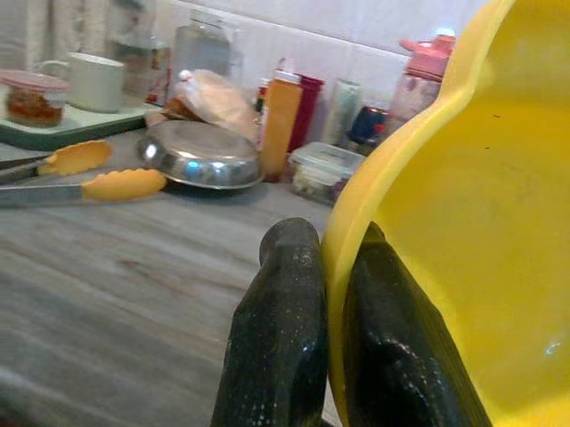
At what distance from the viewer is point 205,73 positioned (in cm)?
57.2

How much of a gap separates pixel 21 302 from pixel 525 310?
27.5 centimetres

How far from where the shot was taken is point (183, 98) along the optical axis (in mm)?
543

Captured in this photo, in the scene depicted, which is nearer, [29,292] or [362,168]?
[362,168]

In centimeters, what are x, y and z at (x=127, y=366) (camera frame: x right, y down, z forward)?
(-9.0, 9.1, 20.5)

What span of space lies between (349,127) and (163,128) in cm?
39.8

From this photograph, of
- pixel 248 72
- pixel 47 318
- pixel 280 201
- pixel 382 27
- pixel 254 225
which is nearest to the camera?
pixel 47 318

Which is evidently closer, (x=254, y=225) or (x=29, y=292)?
(x=29, y=292)

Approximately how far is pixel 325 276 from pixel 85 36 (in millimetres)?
1034

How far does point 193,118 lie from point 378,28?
422mm

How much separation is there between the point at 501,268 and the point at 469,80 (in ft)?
0.302

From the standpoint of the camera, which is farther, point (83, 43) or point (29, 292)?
point (83, 43)

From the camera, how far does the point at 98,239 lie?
31.0 centimetres

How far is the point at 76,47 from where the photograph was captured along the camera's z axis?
0.894 metres

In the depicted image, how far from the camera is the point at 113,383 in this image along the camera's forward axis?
0.193 metres

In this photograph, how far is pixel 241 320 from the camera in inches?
2.43

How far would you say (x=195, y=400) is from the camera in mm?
196

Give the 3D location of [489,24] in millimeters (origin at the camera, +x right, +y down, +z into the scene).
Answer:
(40, -36, 72)

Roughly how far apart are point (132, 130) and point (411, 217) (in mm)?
617

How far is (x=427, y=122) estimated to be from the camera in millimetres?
69

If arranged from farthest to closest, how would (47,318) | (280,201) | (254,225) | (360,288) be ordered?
(280,201), (254,225), (47,318), (360,288)

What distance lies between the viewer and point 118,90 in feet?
2.048

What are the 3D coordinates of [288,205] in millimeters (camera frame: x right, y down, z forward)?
(3, -3, 495)
